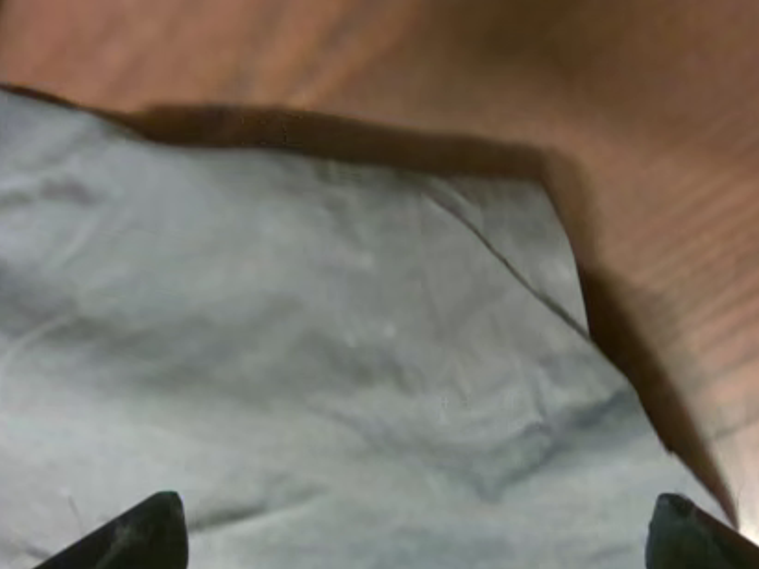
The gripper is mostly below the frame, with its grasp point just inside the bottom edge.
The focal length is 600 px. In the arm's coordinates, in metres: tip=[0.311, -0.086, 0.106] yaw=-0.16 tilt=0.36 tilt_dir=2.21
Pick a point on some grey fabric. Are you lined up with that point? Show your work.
Grey fabric: pixel (259, 331)
Where the gripper would land: (508, 365)
Offset right in the image ≈ -0.096 m
Offset up in the image ≈ 0.006 m
Image right, in the arm's axes = (cos(yaw), sin(yaw)) = (cos(-0.16), sin(-0.16)) = (0.987, -0.159)
Image up, in the arm's axes = (-sin(yaw), cos(yaw)) = (0.159, 0.987)
Move = offset right * image right + offset up * image up = -0.096 * (0.987, -0.159) + 0.006 * (0.159, 0.987) = (-0.094, 0.021) m
Goal = tip + move = (0.311, -0.086) + (-0.094, 0.021) = (0.217, -0.065) m
Distance to move = sqrt((-0.094)^2 + 0.021^2) = 0.096 m
Lined up (within 0.02 m)? 0.096 >= 0.02, so no
